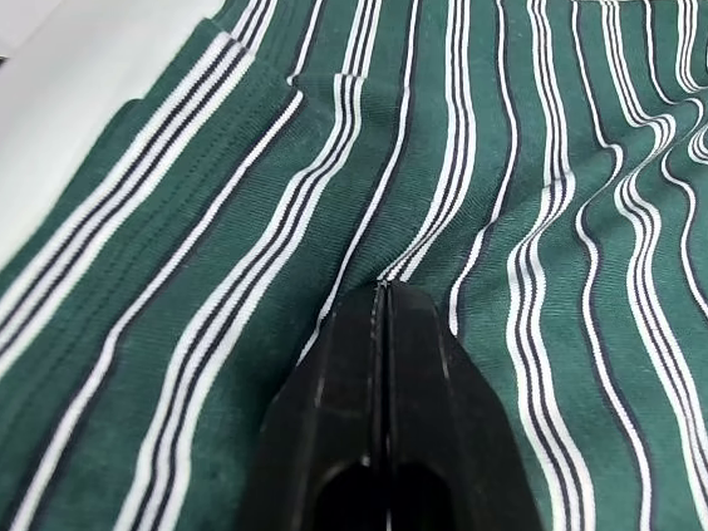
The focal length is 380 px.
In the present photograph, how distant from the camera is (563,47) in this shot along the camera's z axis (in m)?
0.158

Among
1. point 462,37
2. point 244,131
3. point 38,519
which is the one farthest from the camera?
point 462,37

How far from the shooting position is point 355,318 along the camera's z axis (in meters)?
0.071

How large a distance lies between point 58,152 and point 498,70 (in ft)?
0.461

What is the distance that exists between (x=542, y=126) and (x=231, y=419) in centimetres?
13.6

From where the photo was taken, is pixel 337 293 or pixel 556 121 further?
pixel 556 121

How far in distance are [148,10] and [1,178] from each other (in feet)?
0.217

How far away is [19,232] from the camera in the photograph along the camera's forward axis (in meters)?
0.089

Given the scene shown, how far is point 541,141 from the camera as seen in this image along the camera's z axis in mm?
132

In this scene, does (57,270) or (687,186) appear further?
(687,186)

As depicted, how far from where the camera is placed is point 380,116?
11.7 cm

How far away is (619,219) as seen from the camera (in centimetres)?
11.4

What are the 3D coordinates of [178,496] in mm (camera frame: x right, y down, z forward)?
(-33, 43, 71)

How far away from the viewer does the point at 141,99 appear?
0.334 ft

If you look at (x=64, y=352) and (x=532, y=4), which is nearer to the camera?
(x=64, y=352)

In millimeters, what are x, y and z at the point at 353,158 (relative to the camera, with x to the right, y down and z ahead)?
(0, -29, 107)

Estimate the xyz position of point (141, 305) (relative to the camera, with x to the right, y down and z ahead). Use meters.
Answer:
(-0.044, 0.008, 0.081)

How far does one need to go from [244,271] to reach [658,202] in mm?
132

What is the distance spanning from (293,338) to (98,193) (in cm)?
5.5

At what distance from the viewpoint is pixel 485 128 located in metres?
0.127

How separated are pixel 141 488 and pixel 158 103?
89 millimetres

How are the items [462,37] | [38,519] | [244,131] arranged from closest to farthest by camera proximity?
[38,519]
[244,131]
[462,37]

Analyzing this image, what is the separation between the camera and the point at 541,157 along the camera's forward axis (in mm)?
127
